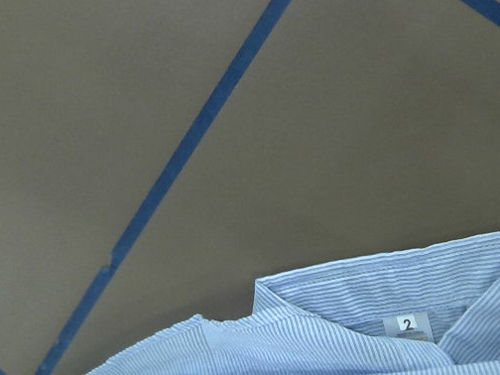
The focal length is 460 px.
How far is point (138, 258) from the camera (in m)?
0.293
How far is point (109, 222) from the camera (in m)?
0.295
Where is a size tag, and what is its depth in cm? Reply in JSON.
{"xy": [408, 325], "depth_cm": 26.4}
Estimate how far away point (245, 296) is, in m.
0.282
